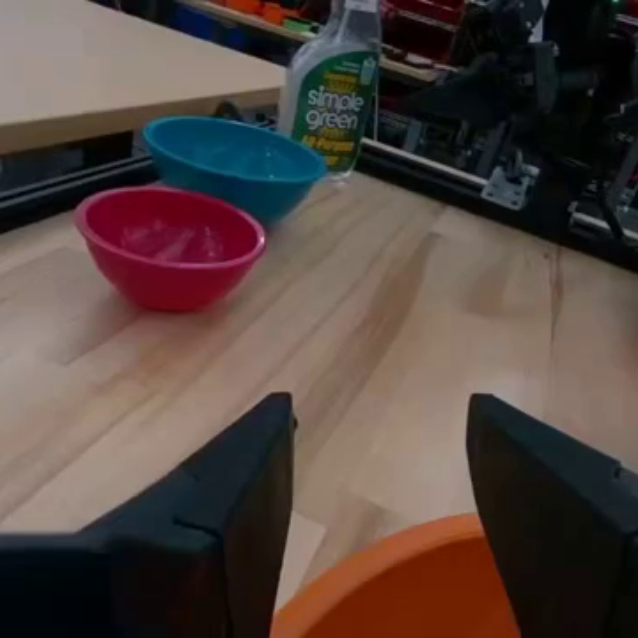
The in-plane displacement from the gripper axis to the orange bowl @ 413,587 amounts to 1 centimetre to the right and 6 centimetres down.
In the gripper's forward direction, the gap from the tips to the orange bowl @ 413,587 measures 2 centimetres.
